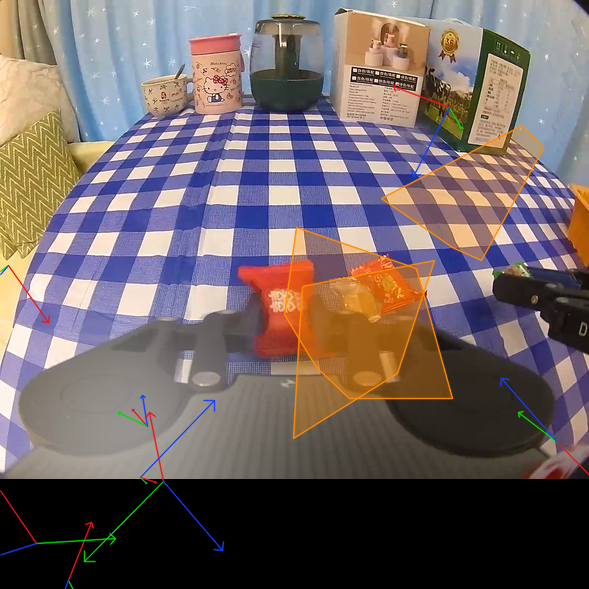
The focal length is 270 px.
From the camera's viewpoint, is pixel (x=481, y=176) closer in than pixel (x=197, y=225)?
no

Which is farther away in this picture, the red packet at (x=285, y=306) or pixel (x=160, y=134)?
pixel (x=160, y=134)

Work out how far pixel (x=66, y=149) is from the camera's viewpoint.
71.1cm

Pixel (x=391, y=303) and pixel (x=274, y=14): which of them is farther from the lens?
pixel (x=274, y=14)

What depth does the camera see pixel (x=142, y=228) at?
21.9cm

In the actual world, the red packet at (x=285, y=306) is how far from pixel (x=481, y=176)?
32.7cm

